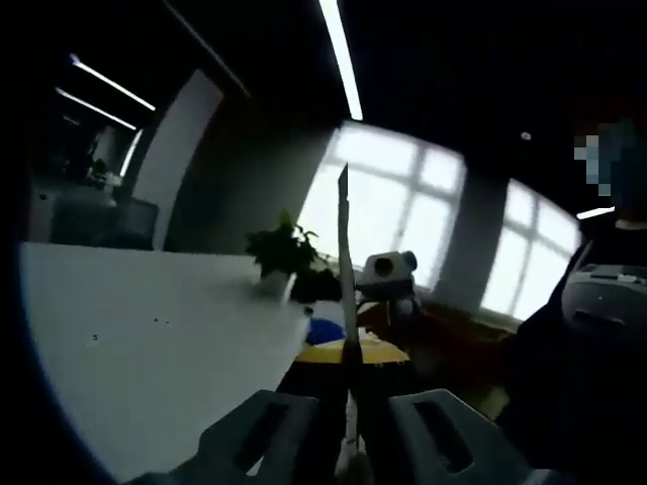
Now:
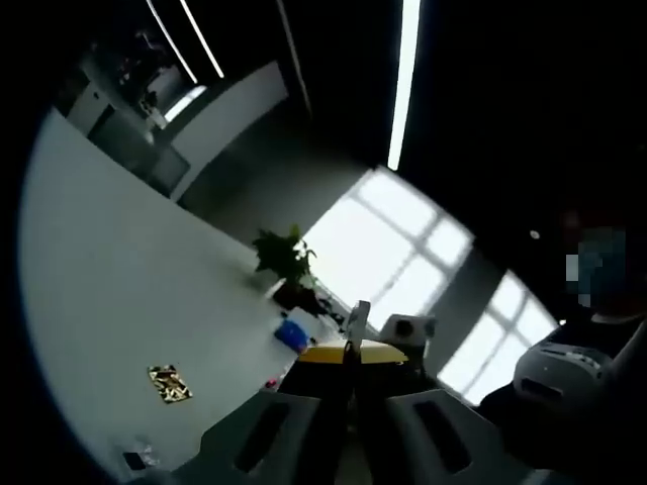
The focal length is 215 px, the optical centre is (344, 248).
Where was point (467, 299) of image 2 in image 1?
[482, 221]
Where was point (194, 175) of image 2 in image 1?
[168, 213]
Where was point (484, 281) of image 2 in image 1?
[492, 198]
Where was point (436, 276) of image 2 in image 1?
[442, 208]
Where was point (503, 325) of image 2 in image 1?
[525, 234]
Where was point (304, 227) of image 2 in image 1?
[295, 212]
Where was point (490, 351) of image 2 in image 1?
[521, 264]
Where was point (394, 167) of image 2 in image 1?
[359, 117]
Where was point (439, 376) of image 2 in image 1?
[482, 305]
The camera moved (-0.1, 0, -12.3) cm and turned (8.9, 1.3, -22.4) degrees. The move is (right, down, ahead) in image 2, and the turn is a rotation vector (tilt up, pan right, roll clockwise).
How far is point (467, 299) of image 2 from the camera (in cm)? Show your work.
In image 1: (482, 221)
Lens distortion: too large to triangulate
Depth ≈ 230.8 cm
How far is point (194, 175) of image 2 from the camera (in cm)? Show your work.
In image 1: (168, 213)
Lens distortion: too large to triangulate
Depth ≈ 221.2 cm
